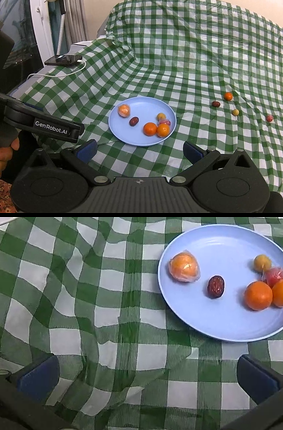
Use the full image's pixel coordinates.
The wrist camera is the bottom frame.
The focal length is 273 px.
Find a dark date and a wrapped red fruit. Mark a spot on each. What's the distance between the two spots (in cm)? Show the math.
Dark date: pixel (216, 286), depth ~ 34.2 cm
Wrapped red fruit: pixel (275, 275), depth ~ 34.1 cm
Gap in the image plane ~ 8.7 cm
Depth gap = 34.2 - 34.1 = 0.1 cm
Straight-line distance = sqrt(gap in the image plane**2 + depth gap**2) = sqrt(8.7**2 + 0.1**2) = 8.7 cm
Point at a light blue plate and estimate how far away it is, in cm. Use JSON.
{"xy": [216, 324], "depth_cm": 32.6}
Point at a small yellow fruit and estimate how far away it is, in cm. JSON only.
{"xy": [261, 262], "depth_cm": 35.8}
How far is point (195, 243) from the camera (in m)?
0.398
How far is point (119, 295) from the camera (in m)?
0.353
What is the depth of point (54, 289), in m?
0.281
